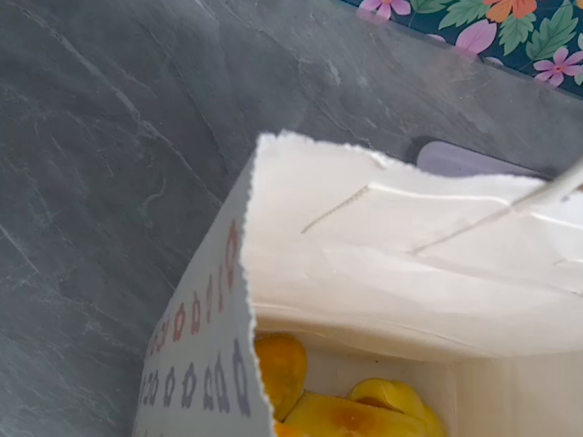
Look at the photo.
Query: I'm trying to tell which is farther from the camera, the point at (x=393, y=112) or the point at (x=26, y=160). Answer in a sentence.
Result: The point at (x=393, y=112) lies farther out.
Query: I'm trying to tell which is farther from the camera, the point at (x=255, y=358) or the point at (x=556, y=97). Answer in a sentence.
Result: The point at (x=556, y=97) lies farther out.
Query: I'm trying to tell which is farther from the camera, the point at (x=458, y=227) or the point at (x=122, y=145). Answer in a sentence.
Result: The point at (x=122, y=145) lies farther out.
